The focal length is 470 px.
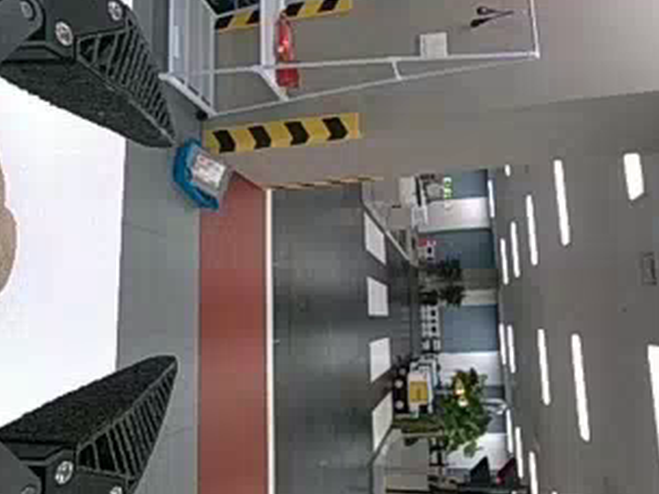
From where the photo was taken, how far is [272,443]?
3.001 meters

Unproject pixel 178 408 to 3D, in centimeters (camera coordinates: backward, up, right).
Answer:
(-202.8, -68.6, -63.7)

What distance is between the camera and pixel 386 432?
299.71 inches

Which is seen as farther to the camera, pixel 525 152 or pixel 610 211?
pixel 610 211

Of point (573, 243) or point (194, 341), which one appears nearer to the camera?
point (194, 341)

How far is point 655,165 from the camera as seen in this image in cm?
326.8

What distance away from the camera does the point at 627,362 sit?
4.037m

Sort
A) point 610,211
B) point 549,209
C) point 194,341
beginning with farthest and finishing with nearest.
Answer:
point 549,209, point 610,211, point 194,341

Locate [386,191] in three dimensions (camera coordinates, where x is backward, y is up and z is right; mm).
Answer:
(-7155, 843, 883)

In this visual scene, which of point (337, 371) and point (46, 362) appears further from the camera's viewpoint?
point (337, 371)

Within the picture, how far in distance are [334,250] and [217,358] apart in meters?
2.762

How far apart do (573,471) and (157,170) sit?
6794 millimetres

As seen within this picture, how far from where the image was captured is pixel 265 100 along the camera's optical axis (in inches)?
89.53

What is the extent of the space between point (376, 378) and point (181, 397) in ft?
17.229

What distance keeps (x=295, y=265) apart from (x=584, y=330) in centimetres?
379.3

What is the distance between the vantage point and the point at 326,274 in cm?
462.9

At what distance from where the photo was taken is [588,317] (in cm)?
518.2

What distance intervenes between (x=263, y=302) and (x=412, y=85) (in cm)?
161.9

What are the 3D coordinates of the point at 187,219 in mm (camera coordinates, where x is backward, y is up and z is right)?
(-2208, 125, -651)

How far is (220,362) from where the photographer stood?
2411 mm

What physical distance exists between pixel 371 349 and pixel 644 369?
12.310 ft

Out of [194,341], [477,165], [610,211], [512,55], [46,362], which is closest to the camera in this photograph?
[46,362]

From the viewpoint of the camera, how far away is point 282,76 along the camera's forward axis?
210.3 centimetres
